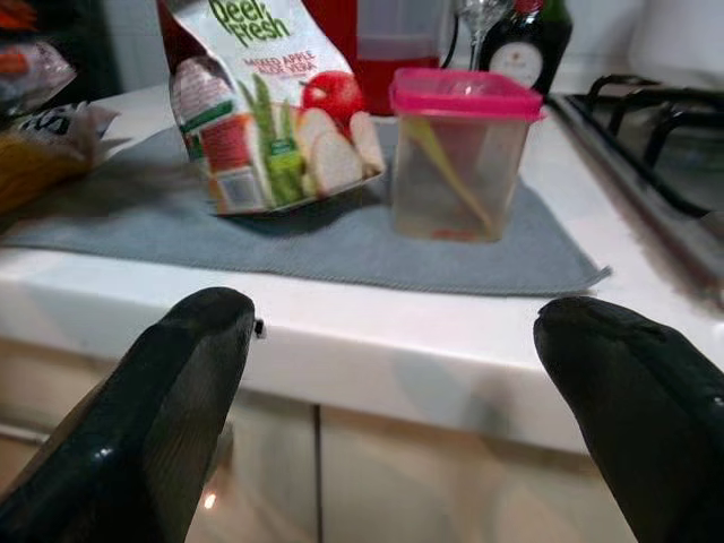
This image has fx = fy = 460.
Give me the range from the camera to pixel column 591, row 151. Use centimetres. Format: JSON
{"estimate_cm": 35.4}
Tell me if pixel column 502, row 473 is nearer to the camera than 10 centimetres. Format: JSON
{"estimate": false}
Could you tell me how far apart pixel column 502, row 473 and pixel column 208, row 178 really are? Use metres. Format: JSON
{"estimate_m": 0.188}
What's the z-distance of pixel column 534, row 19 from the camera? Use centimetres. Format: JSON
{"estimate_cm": 48.2}
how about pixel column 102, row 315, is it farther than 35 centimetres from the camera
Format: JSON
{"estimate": false}
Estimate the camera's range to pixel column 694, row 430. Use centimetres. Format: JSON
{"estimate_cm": 6.0}
